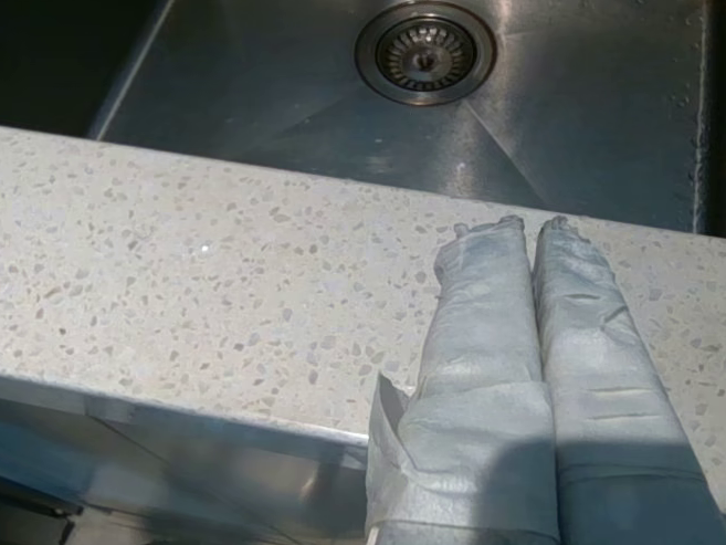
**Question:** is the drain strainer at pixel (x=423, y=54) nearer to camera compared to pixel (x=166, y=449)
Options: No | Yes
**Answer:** No

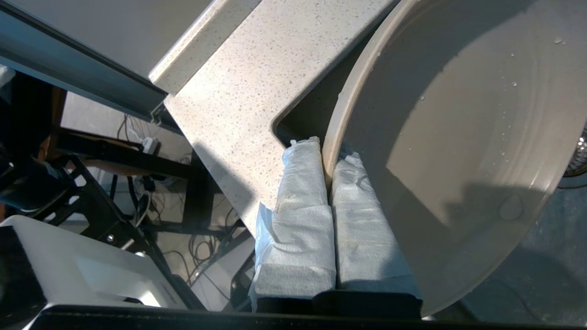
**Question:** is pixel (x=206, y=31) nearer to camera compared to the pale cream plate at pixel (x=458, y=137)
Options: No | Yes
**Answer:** No

